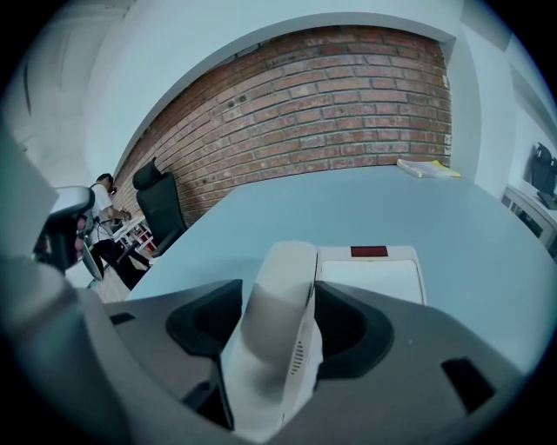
Please tell me the depth of the point at (361,153) as seen from the camera.
Answer:
About 52.0 centimeters.
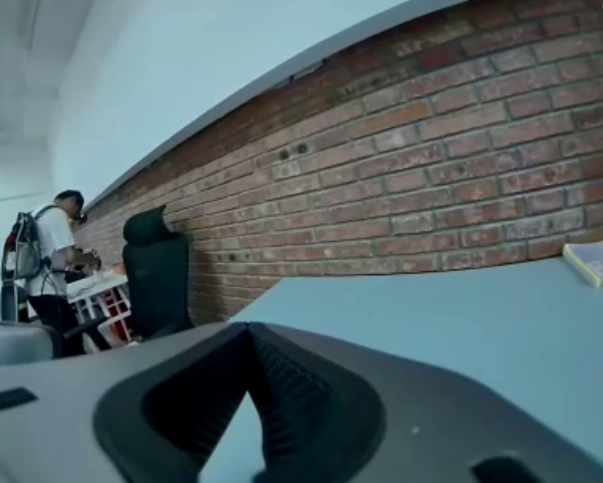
Please tell me the depth of the point at (98,121) as seen from the camera.
Answer:
About 117.3 centimeters.
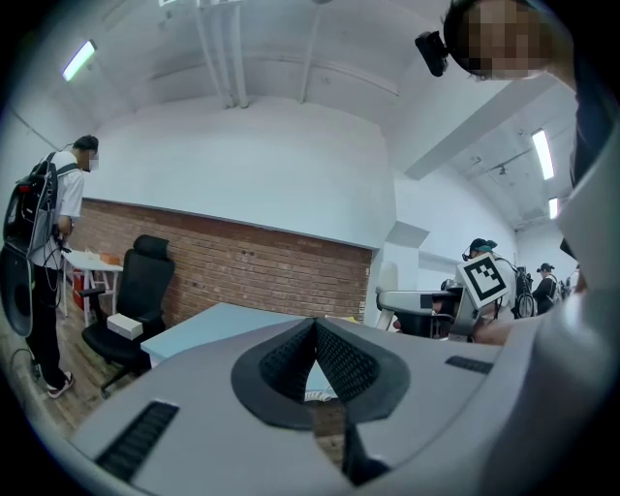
Please tell me the depth of the point at (188,271) as seen from the camera.
Answer:
About 103.5 centimeters.
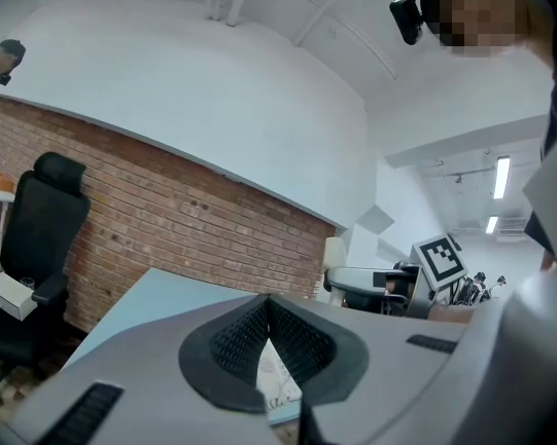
Please tell me the depth of the point at (395,252) as seen from the camera.
Answer:
About 181.7 centimeters.
